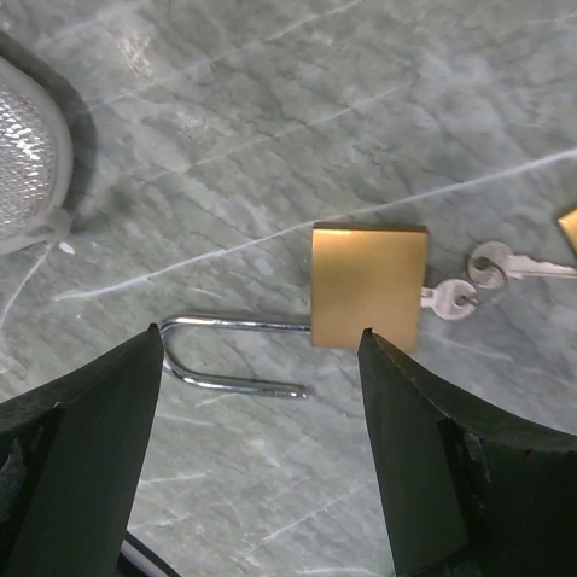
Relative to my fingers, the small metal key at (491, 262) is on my right.
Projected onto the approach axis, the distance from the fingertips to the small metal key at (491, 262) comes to five centimetres.
